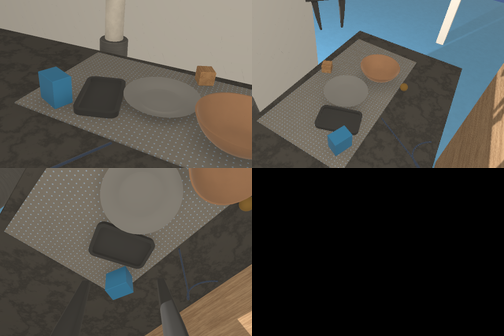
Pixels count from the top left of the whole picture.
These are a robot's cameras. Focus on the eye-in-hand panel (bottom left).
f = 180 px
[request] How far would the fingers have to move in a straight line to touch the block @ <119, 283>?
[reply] ~0.289 meters.
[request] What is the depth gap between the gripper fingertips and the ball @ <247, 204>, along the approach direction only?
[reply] ~0.252 meters.
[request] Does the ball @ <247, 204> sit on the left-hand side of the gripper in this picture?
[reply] No.
